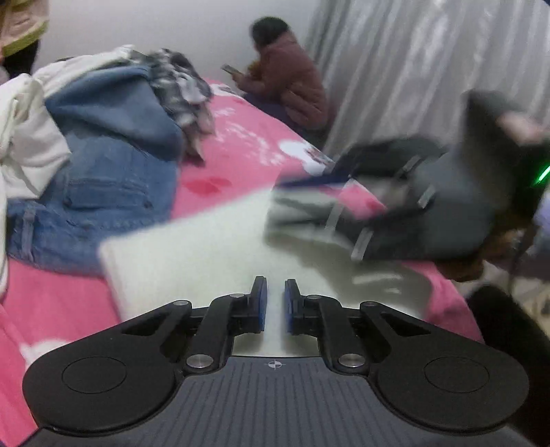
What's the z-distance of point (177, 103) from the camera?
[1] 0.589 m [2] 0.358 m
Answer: [2] 0.358 m
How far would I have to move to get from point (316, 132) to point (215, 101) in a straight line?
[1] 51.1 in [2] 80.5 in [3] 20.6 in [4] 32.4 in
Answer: [4] 32.4 in
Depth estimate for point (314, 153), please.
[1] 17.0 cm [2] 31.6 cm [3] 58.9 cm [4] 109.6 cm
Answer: [3] 58.9 cm
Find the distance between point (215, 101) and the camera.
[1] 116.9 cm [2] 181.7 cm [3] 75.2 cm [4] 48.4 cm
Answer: [3] 75.2 cm
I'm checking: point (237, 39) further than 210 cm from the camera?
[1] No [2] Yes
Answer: [1] No
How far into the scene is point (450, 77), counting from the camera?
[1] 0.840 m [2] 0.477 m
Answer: [1] 0.840 m
